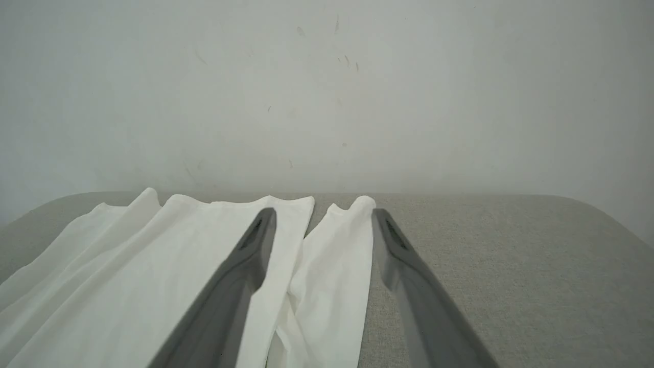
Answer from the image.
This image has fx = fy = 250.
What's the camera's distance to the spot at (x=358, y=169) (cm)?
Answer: 58 centimeters.
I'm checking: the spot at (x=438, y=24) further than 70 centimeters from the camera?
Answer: No.
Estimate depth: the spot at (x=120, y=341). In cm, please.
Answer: 23 centimeters.
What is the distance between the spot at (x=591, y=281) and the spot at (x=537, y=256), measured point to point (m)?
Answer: 0.05 meters.
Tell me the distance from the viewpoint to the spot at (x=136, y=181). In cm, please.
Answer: 67 centimeters.
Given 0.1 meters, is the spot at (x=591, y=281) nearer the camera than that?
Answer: No.
